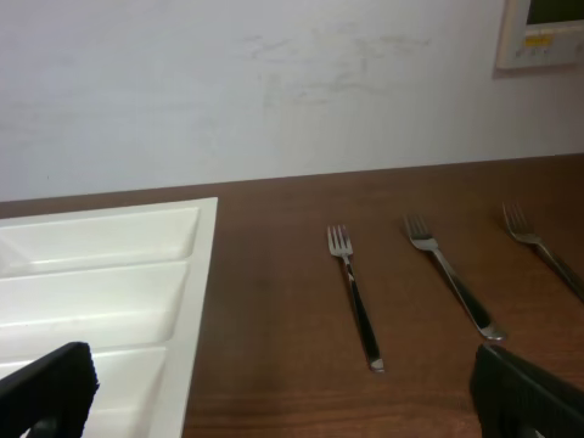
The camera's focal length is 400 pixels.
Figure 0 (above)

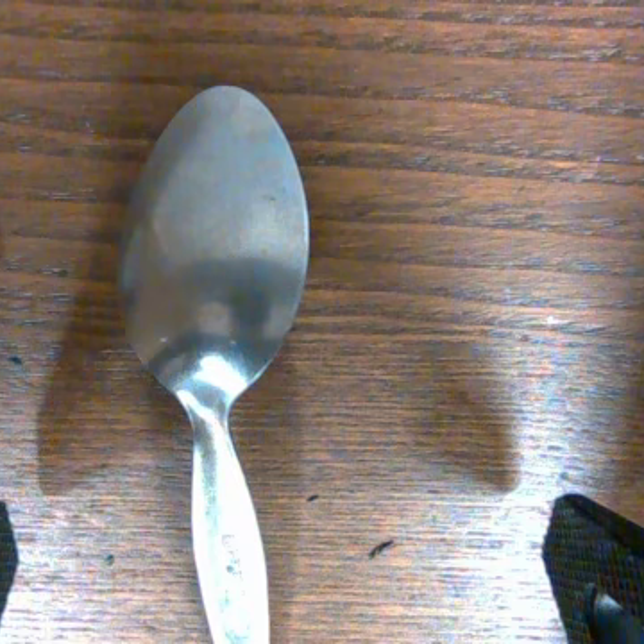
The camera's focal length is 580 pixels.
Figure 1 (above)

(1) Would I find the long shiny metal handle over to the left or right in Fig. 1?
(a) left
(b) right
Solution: a
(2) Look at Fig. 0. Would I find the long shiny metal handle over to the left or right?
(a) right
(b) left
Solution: a
